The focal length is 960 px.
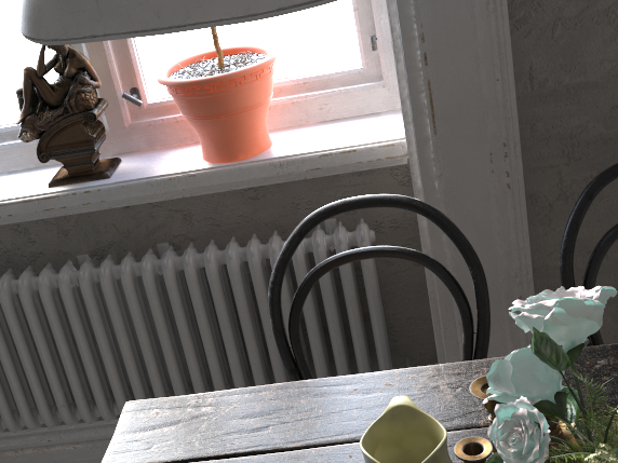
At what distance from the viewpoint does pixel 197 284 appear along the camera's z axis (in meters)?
2.14

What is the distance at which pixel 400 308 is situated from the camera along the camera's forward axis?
2.25 meters

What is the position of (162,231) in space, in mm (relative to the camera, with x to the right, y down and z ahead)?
(-338, 0, 2201)

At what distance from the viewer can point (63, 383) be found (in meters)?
2.31

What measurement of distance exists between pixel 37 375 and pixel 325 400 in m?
1.02

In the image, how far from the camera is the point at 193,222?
7.18ft

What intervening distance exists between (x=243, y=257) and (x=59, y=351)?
1.64 feet

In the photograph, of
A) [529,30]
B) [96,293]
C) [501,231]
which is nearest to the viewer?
[529,30]

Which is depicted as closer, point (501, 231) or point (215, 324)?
point (501, 231)

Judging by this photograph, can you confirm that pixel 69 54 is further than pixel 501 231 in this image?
Yes

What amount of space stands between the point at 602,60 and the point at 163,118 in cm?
100

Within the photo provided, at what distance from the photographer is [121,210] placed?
218 cm

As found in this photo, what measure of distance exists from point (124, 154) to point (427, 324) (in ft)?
2.70

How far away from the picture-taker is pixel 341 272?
210 centimetres

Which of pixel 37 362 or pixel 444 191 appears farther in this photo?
pixel 37 362

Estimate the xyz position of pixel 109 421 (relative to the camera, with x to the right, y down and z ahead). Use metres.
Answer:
(-0.49, 0.47, 2.33)

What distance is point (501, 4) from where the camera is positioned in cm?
170

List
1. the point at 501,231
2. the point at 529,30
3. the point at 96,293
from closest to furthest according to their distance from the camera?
the point at 529,30
the point at 501,231
the point at 96,293

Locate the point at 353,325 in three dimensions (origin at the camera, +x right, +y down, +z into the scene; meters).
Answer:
(0.10, 0.21, 2.16)

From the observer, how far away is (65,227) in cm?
221

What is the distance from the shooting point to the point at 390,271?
2.22 meters

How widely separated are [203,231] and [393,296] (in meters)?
0.47

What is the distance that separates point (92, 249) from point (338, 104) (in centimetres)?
67
